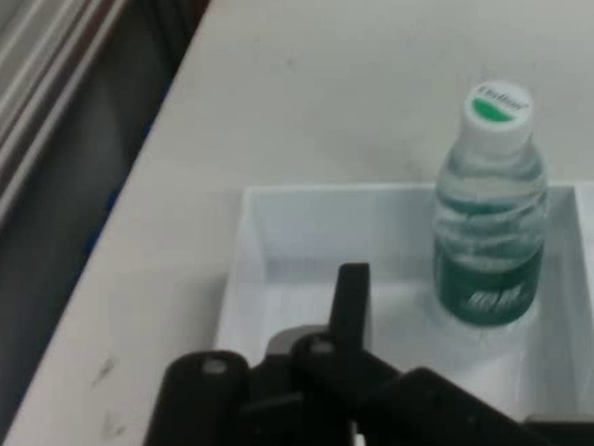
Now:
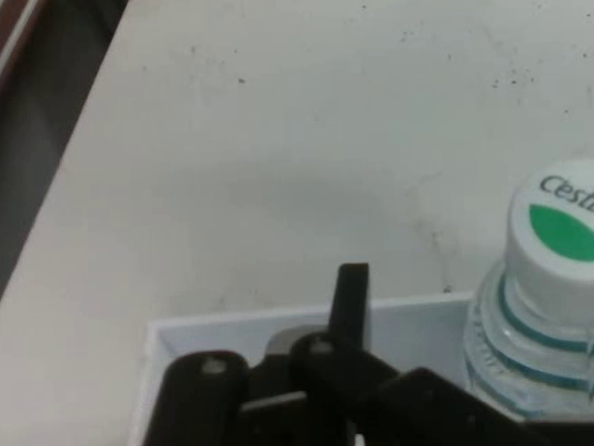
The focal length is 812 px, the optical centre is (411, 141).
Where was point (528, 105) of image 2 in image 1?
hidden
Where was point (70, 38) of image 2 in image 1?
[133, 32]
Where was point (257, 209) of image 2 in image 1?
[301, 147]
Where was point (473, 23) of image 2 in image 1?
[459, 36]
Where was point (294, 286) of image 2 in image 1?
[324, 195]
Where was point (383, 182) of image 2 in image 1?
[388, 135]
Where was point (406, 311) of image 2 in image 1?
[402, 192]
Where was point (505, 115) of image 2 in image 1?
hidden
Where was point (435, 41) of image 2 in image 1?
[431, 46]
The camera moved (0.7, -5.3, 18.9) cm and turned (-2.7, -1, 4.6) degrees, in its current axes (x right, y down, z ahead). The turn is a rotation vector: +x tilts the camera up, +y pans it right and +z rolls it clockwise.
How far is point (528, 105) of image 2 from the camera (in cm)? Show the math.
Same point in image 1: hidden, so can't triangulate
Estimated depth ≈ 43.7 cm
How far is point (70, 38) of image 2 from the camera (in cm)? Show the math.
Same point in image 1: (133, 32)
Lens distortion: small
With the camera's turn undone = (133, 32) rotated by (2.7, 1, -4.6) degrees = (138, 16)
Shift in x = 138 − 70 = 68 px
Pixels from centre = 138 − 411 = -273 px
Depth = (focal length × move right − pixels from centre × move ahead) / shift = (812 × 0.7 − (-273) × 18.9) / 68 = (568.4 − (-5159.7)) / 68 = 5728.1 / 68 = 84.2 cm
